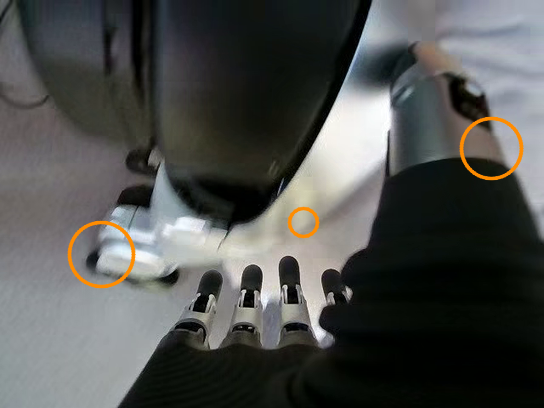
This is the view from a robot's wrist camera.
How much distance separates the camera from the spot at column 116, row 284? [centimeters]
53.5 cm

